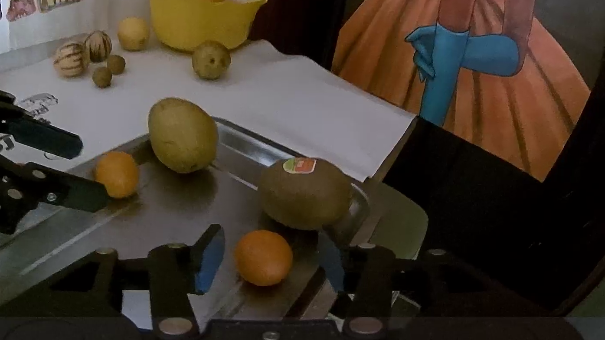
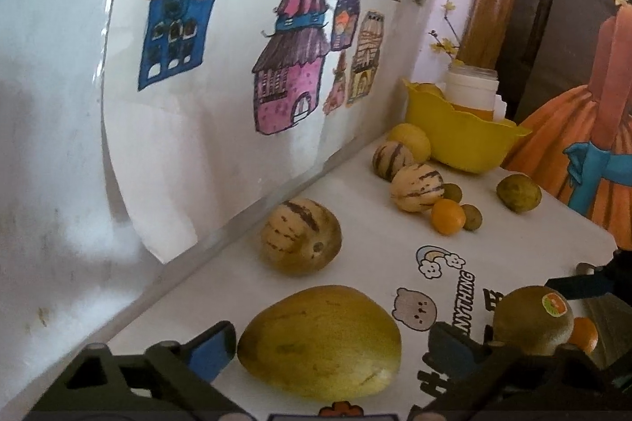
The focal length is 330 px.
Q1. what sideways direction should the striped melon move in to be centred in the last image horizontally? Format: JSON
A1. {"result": "left"}

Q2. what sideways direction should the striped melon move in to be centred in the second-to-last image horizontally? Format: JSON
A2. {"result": "right"}

